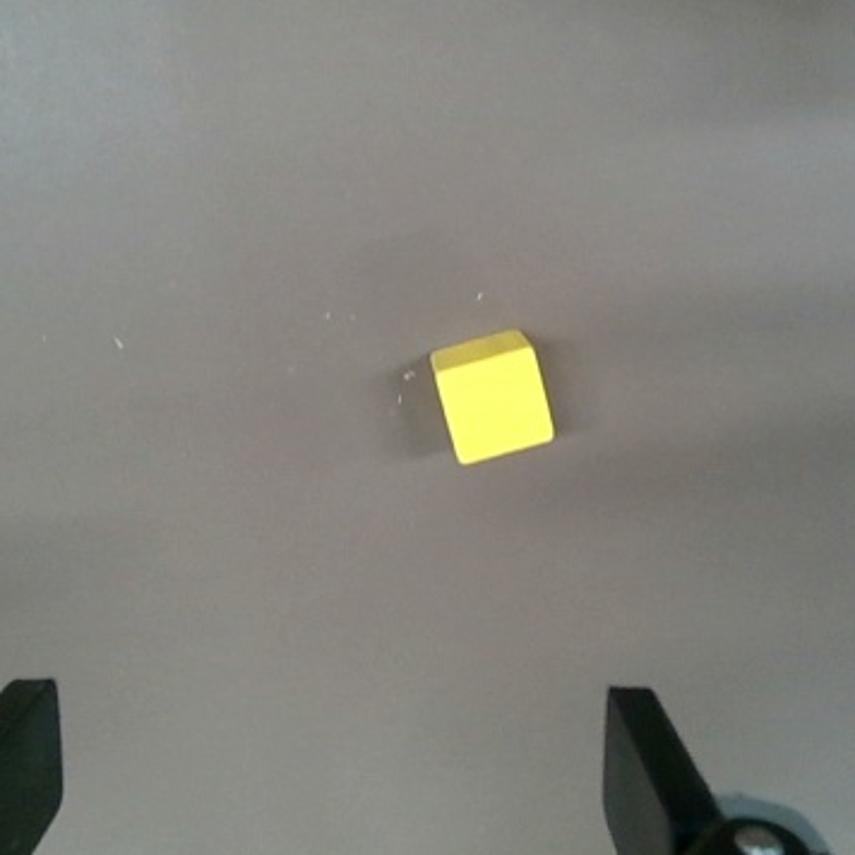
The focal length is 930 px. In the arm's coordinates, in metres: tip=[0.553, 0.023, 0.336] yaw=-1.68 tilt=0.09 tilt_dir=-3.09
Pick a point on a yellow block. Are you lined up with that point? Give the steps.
Yellow block: at (491, 397)
Going straight down, the gripper lands at: (365, 355)
Gap right in the picture ≈ 0.061 m
Gap up in the picture ≈ -0.012 m
Picture right, in the arm's axes = (cos(yaw), sin(yaw)) = (cos(-1.68), sin(-1.68)) = (-0.109, -0.994)
Picture up, in the arm's axes = (-sin(yaw), cos(yaw)) = (0.994, -0.109)
Move = gap right × picture right + gap up × picture up = 0.061 × (-0.109, -0.994) + (-0.012) × (0.994, -0.109) = (-0.019, -0.059) m
Goal = tip + move = (0.553, 0.023) + (-0.019, -0.059) = (0.534, -0.036) m
Distance to move = √((-0.019)² + (-0.059)²) = 0.062 m
Lined up (within 0.02 m)? 0.062 ≥ 0.02, so no
